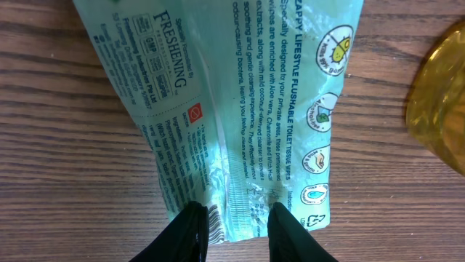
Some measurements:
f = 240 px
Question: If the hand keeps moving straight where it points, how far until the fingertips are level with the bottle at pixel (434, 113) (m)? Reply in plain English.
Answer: The along-axis distance from the fingertips to the bottle at pixel (434, 113) works out to 0.020 metres.

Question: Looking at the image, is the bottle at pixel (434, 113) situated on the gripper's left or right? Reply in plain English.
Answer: In this image, the bottle at pixel (434, 113) sits on the gripper's right.

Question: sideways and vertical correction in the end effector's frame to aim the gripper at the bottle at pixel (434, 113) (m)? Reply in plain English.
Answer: The in-plane displacement from the gripper axis to the bottle at pixel (434, 113) amounts to 0.085 metres right and 0.036 metres up.

